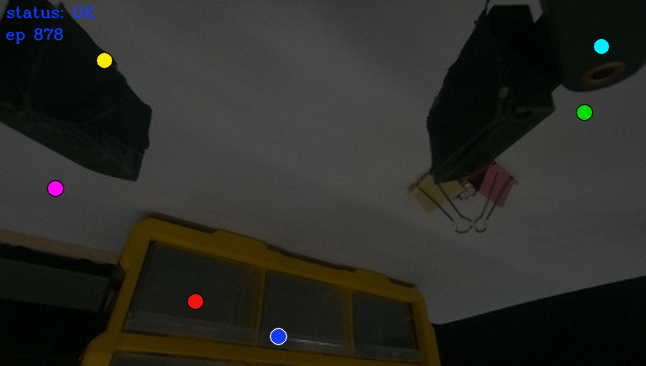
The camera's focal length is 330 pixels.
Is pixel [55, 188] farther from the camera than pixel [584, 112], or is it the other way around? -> pixel [55, 188]
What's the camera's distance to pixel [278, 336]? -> ~32.7 cm
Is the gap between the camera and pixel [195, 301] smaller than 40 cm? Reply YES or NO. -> YES
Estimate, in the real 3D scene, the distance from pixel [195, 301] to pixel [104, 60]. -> ~27.5 cm
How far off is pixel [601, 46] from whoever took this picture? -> ~5.7 cm
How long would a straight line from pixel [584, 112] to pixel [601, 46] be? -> ~21.4 cm
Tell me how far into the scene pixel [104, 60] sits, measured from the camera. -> ~7.6 cm
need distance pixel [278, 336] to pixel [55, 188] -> ~24.0 cm
